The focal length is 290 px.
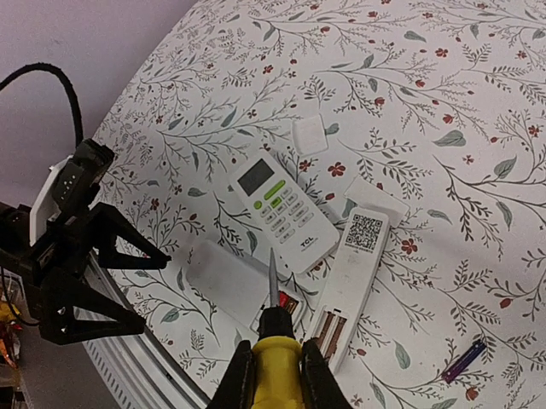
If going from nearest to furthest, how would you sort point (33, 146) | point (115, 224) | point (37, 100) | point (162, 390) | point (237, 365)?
1. point (237, 365)
2. point (115, 224)
3. point (162, 390)
4. point (37, 100)
5. point (33, 146)

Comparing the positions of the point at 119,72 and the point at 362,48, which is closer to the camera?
the point at 362,48

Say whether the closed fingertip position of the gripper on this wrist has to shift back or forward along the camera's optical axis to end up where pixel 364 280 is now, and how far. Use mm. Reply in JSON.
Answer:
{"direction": "forward", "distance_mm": 127}

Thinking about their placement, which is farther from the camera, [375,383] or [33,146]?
[33,146]

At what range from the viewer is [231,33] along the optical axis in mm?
467

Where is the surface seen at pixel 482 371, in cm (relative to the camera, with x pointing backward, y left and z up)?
(-16.7, -16.9, -13.7)

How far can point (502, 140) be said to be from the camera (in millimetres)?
219

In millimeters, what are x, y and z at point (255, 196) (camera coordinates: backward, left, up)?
(-299, 19, 7)

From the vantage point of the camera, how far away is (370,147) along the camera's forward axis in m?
0.279

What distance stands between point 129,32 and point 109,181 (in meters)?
0.397

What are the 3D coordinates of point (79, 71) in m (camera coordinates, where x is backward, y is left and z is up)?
(-0.523, 0.451, 0.306)

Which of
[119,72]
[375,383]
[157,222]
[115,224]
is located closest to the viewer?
[375,383]

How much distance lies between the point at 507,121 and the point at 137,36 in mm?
762

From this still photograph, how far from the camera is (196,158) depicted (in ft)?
1.253

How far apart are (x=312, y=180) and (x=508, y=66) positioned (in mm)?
272

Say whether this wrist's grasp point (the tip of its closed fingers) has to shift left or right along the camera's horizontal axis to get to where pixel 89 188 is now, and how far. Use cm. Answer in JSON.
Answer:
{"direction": "left", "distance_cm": 13.3}

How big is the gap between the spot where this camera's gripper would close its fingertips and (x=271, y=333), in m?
0.008

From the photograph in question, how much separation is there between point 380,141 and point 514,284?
0.186 m

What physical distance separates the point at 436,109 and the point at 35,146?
2.521ft

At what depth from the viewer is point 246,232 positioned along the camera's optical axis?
30.8 cm

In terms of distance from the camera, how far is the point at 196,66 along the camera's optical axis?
472mm

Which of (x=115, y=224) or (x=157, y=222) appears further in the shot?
(x=157, y=222)

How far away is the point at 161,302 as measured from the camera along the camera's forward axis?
12.83 inches

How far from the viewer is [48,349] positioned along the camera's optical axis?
1.361 ft

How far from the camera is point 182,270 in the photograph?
0.329 m

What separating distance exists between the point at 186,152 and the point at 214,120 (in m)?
0.060

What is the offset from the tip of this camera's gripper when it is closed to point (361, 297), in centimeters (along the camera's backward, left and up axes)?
(-12.3, -6.8, -2.3)
